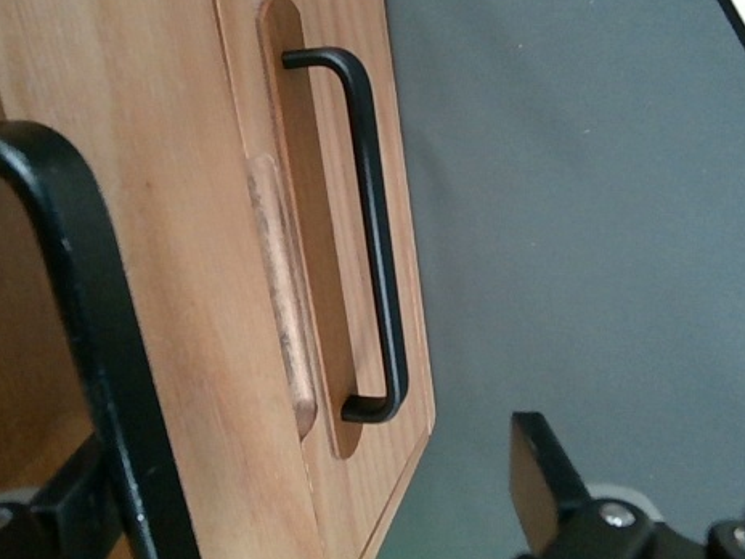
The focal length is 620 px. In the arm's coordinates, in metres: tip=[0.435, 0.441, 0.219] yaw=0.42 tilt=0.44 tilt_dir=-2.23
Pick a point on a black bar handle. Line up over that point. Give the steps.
Black bar handle: at (29, 155)
Spot straight below the gripper: (501, 176)
Error right in the image ~ -0.036 m
Error up in the image ~ 0.075 m
Image right, in the arm's axes = (cos(yaw), sin(yaw)) = (cos(0.42), sin(0.42)) = (0.913, 0.408)
Image up, in the arm's axes = (-sin(yaw), cos(yaw)) = (-0.408, 0.913)
Move = error right * image right + error up * image up = -0.036 * (0.913, 0.408) + 0.075 * (-0.408, 0.913) = (-0.063, 0.054) m
New position = tip + move = (0.435, 0.441) + (-0.063, 0.054) = (0.372, 0.495) m
Distance to move = sqrt((-0.063)**2 + 0.054**2) = 0.083 m
Lined up before moving (within 0.02 m)? 0.083 >= 0.02, so no
